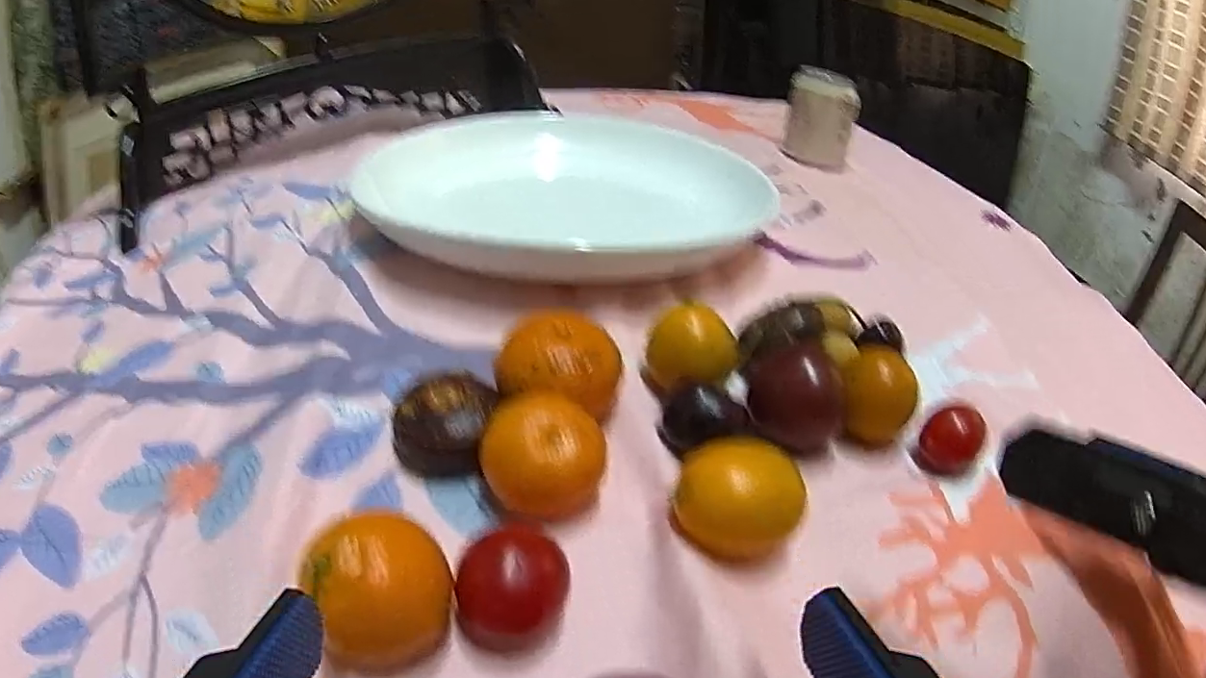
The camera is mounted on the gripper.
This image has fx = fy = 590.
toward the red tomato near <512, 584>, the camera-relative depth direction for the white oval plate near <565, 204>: closer
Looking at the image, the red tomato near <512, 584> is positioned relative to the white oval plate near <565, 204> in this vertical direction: down.
